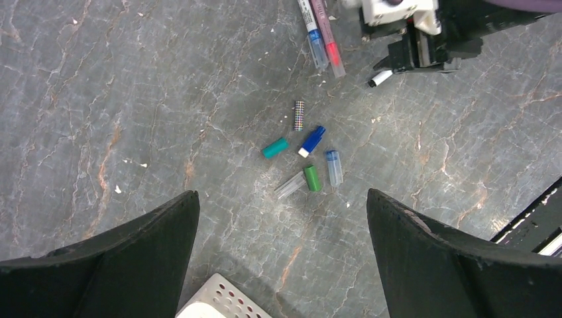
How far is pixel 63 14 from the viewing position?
13.18 inches

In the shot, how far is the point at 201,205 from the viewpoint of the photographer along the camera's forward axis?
358mm

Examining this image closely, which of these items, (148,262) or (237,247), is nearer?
(148,262)

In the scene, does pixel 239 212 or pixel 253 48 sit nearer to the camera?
pixel 253 48

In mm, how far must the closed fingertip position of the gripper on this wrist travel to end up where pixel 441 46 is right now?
144

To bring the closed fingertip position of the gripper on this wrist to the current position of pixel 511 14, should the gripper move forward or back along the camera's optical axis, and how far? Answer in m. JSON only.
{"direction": "forward", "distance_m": 0.025}

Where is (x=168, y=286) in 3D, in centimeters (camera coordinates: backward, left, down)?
(-10.9, 4.5, 4.8)

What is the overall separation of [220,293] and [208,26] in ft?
1.03

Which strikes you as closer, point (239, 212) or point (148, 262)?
point (148, 262)

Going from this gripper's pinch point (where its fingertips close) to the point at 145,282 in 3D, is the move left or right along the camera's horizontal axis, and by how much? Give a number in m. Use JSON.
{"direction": "left", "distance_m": 0.043}

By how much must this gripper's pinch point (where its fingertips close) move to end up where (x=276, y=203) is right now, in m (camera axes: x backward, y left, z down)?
(-0.206, 0.009, 0.035)

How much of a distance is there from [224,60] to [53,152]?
0.24 meters

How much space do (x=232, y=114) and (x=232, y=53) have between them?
0.230 ft

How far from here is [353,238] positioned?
0.36 metres

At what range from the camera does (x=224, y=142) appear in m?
0.35

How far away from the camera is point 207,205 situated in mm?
358

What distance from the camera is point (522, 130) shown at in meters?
0.34

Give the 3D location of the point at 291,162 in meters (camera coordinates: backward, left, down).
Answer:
(-0.349, -0.007, 0.003)

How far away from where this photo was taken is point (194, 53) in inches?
13.26

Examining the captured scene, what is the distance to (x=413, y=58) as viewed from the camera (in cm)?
19.2

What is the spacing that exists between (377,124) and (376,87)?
0.04 meters

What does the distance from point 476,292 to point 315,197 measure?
0.954 feet

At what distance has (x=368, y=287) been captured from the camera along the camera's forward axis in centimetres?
36.6

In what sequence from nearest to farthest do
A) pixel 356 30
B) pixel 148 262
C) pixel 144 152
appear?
pixel 148 262, pixel 356 30, pixel 144 152

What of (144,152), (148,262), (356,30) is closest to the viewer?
(148,262)

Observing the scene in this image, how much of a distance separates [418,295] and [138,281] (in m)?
0.09

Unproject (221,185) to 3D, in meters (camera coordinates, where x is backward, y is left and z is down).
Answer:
(-0.355, 0.079, 0.032)
